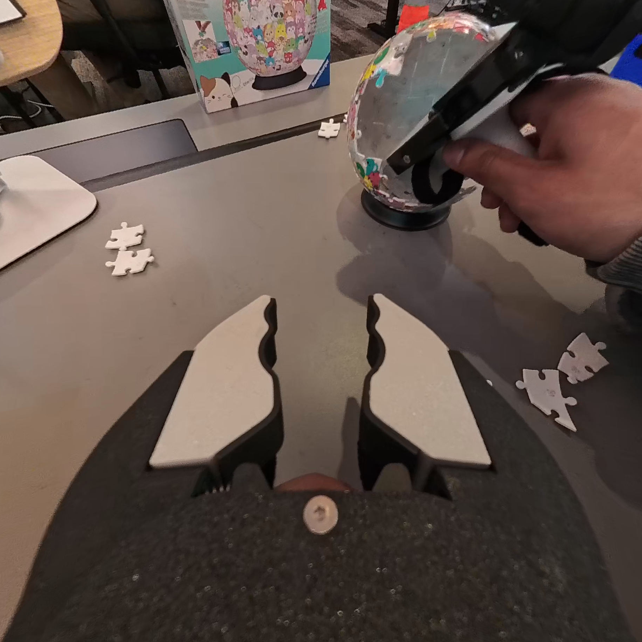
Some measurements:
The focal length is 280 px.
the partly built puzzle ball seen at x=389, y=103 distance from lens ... 7.6 in
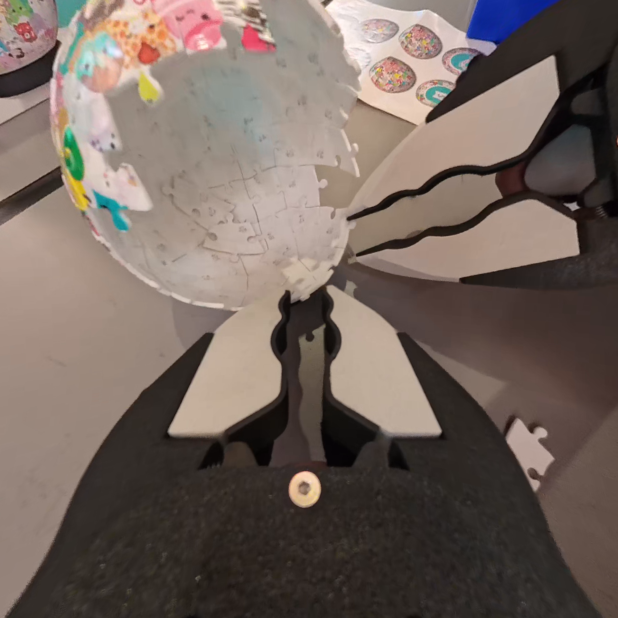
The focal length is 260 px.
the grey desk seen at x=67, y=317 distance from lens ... 7.0 in
